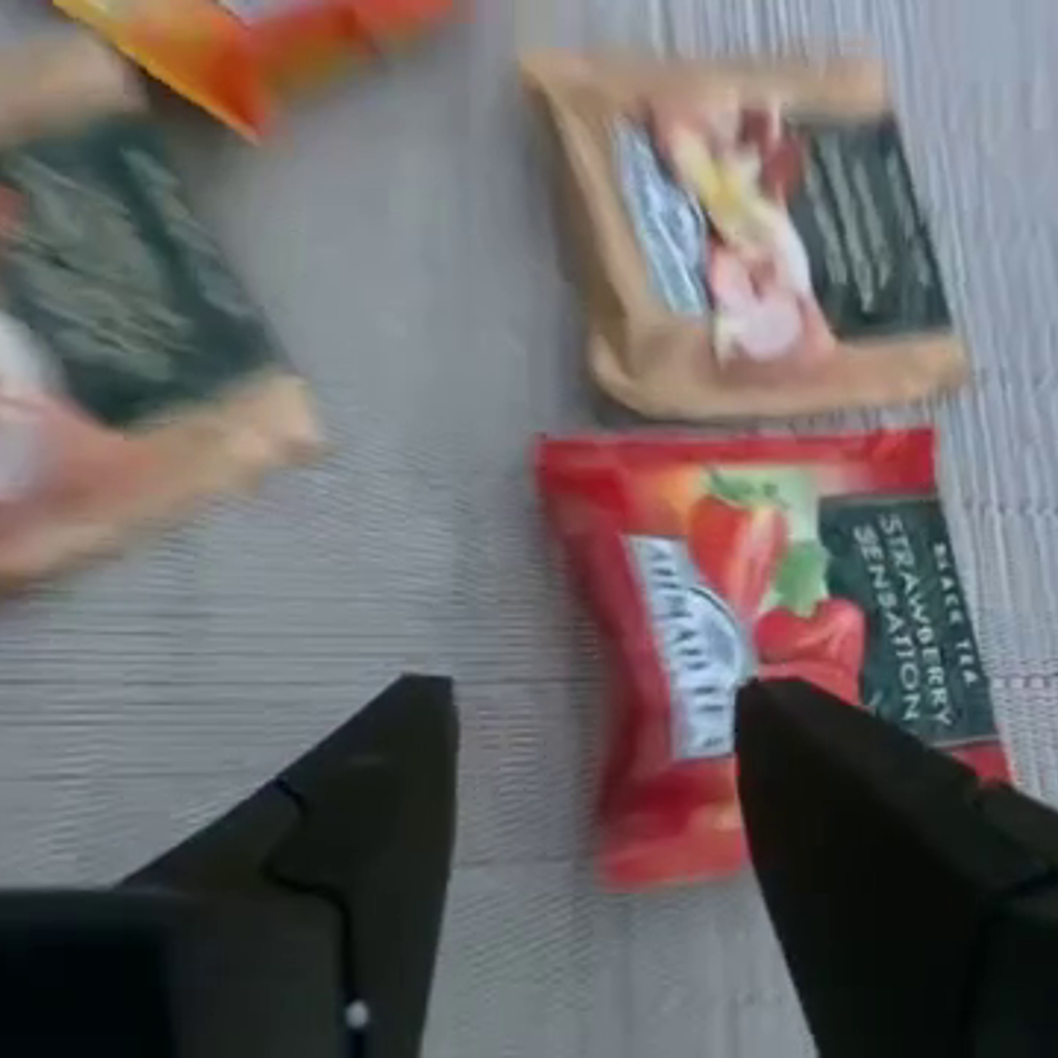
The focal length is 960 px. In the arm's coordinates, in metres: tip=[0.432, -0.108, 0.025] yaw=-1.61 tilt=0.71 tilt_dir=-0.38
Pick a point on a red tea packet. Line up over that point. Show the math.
Red tea packet: at (789, 639)
Spot straight below the gripper: (526, 721)
Error right in the image: about 0.039 m
Error up in the image: about 0.012 m
Image right, in the arm's axes = (cos(yaw), sin(yaw)) = (cos(-1.61), sin(-1.61)) = (-0.039, -0.999)
Image up, in the arm's axes = (-sin(yaw), cos(yaw)) = (0.999, -0.039)
Move = error right * image right + error up * image up = 0.039 * (-0.039, -0.999) + 0.012 * (0.999, -0.039) = (0.010, -0.039) m
New position = tip + move = (0.432, -0.108) + (0.010, -0.039) = (0.442, -0.147) m
Distance to move = sqrt(0.010^2 + (-0.039)^2) = 0.040 m
Lined up before moving (within 0.02 m)? 0.040 >= 0.02, so no
